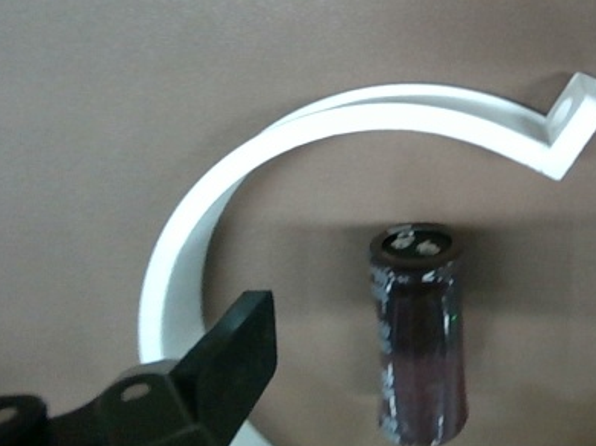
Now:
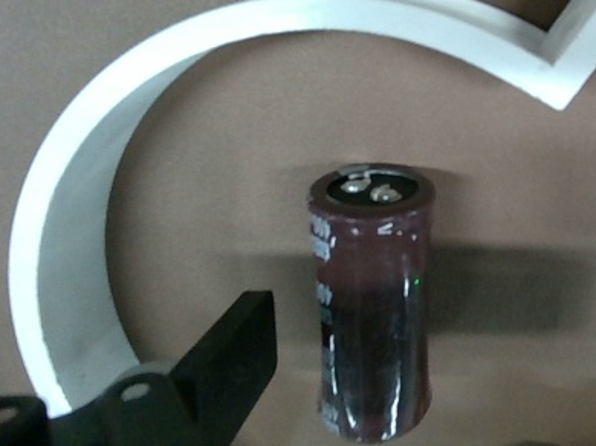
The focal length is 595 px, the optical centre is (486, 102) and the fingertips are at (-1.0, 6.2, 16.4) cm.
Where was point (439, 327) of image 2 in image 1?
[473, 353]
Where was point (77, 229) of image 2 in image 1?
[184, 287]
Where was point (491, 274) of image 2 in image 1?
[513, 309]
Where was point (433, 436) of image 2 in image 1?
[472, 443]
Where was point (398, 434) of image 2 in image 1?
[443, 442]
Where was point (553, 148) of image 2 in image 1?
[557, 205]
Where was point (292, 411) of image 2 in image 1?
[354, 428]
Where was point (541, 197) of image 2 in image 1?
[550, 244]
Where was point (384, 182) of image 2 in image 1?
[425, 238]
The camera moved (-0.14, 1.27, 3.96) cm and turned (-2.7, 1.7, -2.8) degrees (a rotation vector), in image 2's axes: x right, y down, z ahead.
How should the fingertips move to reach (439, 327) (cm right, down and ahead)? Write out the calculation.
In image 1: (473, 353)
Lens distortion: small
Without the rotation = (473, 353) rotated by (2.7, -1.7, 2.8) degrees = (444, 320)
Parallax in y = 320 - 327 = -7 px, too small to triangulate
Depth by eye ~ 16.5 cm
Right of the camera = (x - centre x) * depth / focal length = (439 - 486) * 16.5 / 595 = -1.3 cm
Down from the camera = (y - centre y) * depth / focal length = (327 - 102) * 16.5 / 595 = 6.2 cm
From the fingertips = (right, down, depth) - fingertips = (-1.3, 6.2, 16.5) - (-1.0, 6.2, 16.4) = (-0.3, 0.0, 0.1) cm
Between the fingers? yes
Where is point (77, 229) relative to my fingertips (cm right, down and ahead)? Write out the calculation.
In image 1: (184, 287)
Lens distortion: small
Without the rotation = (184, 287) rotated by (2.7, -1.7, 2.8) degrees = (157, 244)
Parallax in x = 157 - 77 = 80 px
Pixels from centre = 157 - 486 = -329 px
Depth = (focal length * move right - pixels from centre * move ahead) / parallax = (595 * (-0.14) - (-329) * 3.96) / 80 = (-83.3 - (-1302.84)) / 80 = 1219.54 / 80 = 15.2 cm
Right of the camera ~ -10.6 cm
Down from the camera ~ 3.3 cm
From the fingertips = (right, down, depth) - fingertips = (-10.6, 3.3, 15.2) - (-1.0, 6.2, 16.4) = (-9.6, -2.9, -1.2) cm
Between the fingers? no
